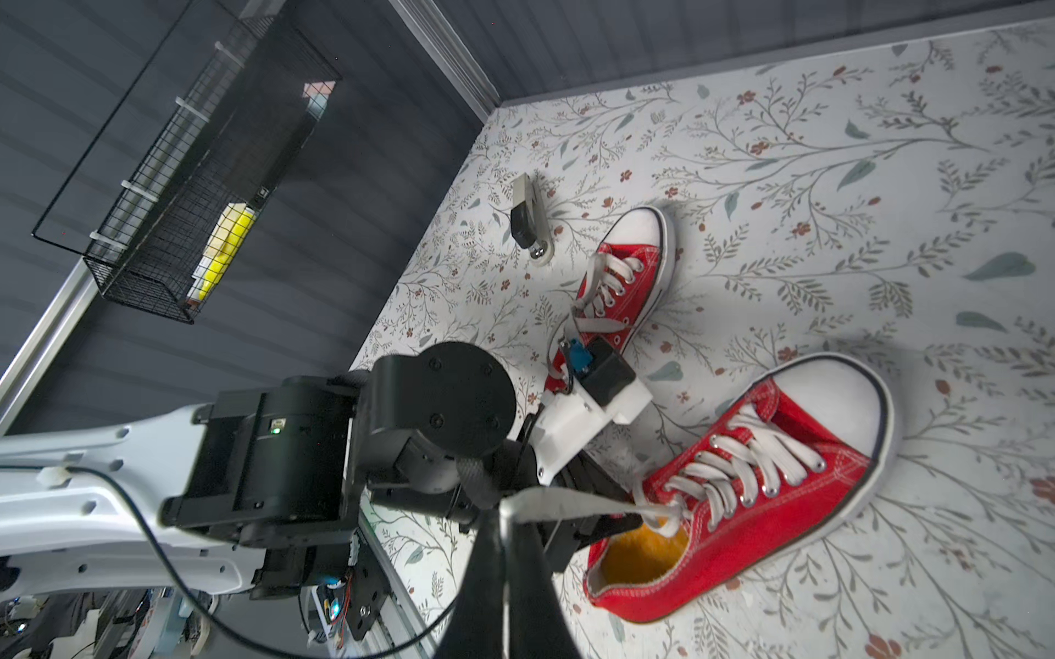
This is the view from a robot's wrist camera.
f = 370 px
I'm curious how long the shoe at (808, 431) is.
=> 0.231 m
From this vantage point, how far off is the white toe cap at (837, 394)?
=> 0.245 m
